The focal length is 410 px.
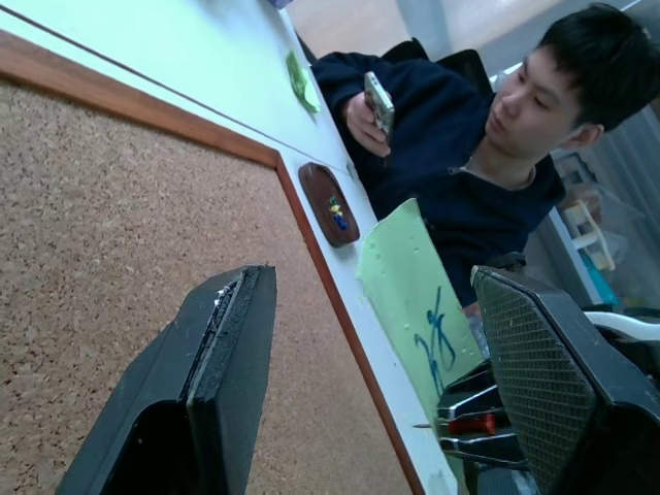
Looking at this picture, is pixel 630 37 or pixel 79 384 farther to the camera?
pixel 630 37

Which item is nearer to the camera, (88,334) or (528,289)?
(528,289)

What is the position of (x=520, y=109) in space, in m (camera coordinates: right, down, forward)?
(0.319, -0.244, 0.681)

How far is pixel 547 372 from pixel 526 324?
11mm

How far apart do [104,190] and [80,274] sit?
37mm

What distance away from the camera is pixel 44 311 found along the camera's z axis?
0.107 m

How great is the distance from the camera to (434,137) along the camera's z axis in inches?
31.17

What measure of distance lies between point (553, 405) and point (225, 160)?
21.2 cm

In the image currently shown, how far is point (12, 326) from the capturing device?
3.88 inches

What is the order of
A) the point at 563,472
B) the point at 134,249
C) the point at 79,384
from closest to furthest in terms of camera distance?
the point at 563,472 → the point at 79,384 → the point at 134,249

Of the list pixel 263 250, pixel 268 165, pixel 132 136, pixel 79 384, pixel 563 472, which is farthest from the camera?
pixel 268 165

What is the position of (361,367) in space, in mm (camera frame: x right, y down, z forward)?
(21, 83, 293)

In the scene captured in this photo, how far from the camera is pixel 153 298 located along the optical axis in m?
0.143

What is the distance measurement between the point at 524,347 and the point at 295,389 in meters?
0.145

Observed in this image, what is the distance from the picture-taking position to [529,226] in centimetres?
78.8

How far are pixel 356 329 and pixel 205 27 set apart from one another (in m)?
0.274

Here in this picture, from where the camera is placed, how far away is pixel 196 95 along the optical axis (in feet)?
0.843

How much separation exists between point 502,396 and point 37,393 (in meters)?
0.111

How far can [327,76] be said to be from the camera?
750 millimetres

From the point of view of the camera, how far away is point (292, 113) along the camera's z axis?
1.524ft

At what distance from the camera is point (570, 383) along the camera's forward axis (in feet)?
0.210

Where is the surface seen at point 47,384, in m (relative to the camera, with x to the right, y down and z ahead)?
(-0.072, 0.033, 0.101)

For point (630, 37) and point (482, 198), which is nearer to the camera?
point (630, 37)
